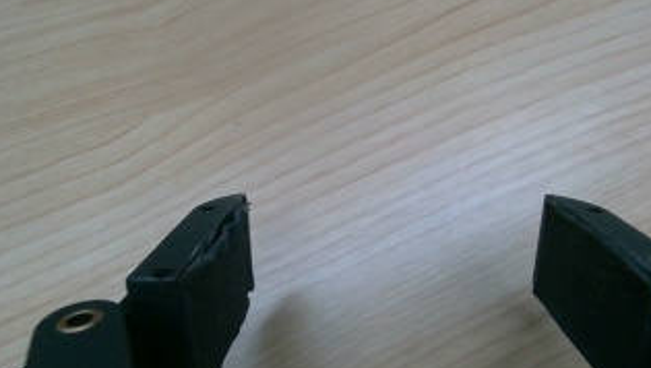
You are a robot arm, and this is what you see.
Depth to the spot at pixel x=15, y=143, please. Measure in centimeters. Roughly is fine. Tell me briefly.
The spot at pixel x=15, y=143 sits 16 centimeters from the camera.
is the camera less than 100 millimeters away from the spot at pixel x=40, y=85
Nope
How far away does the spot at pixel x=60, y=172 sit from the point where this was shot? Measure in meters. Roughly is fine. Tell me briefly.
Measured from the camera, the spot at pixel x=60, y=172 is 0.15 meters away.
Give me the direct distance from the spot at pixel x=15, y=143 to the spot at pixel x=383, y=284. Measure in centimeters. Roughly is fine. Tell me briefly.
The spot at pixel x=15, y=143 and the spot at pixel x=383, y=284 are 13 centimeters apart.
